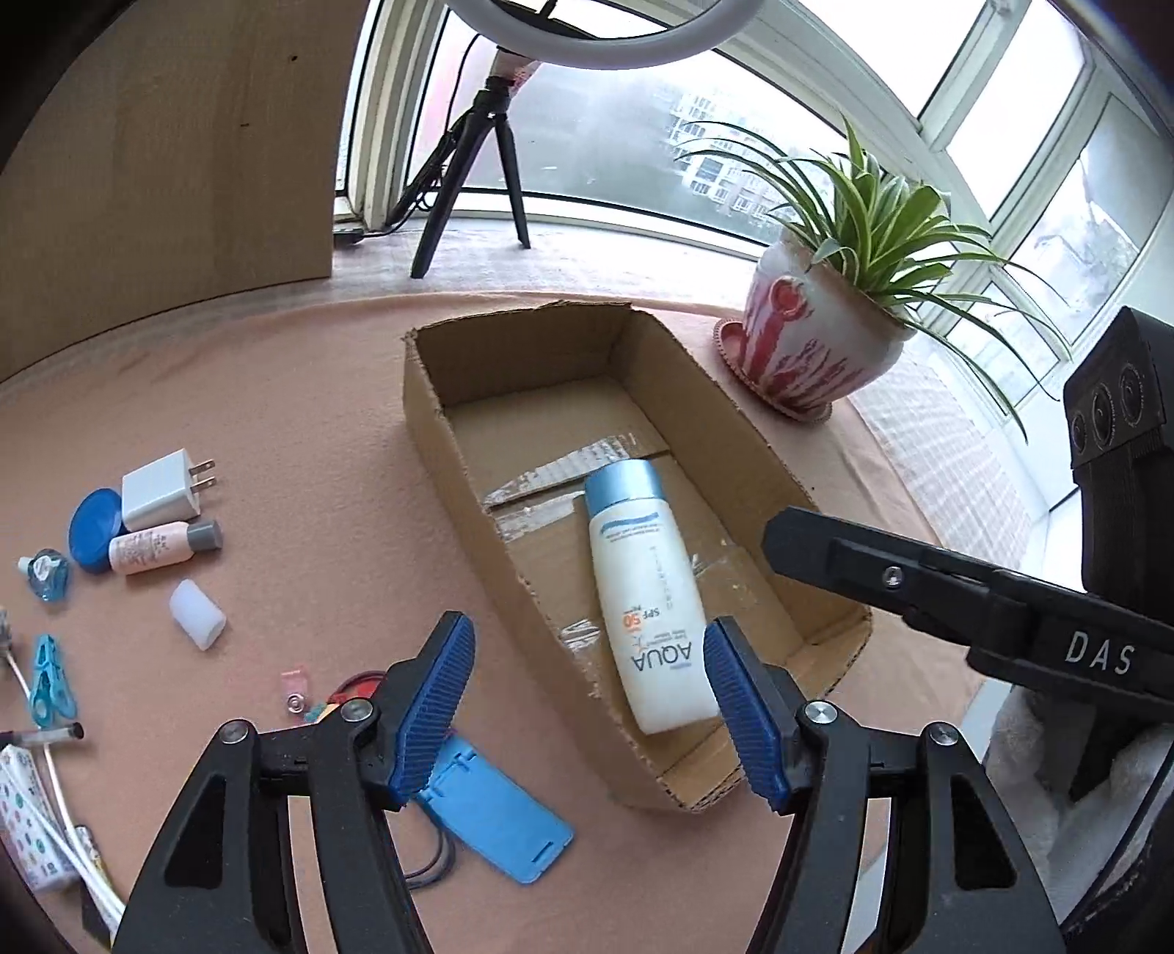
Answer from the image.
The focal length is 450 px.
**Suppose you list the objects from nearest to farthest relative to the camera. Is the potted plant listed earlier than the white sunscreen bottle at column 650, row 602?
1. no
2. yes**
1

**Right or left: which direction should I push the potted plant to close its gap with the photo's centre line?
1. left
2. right**
1

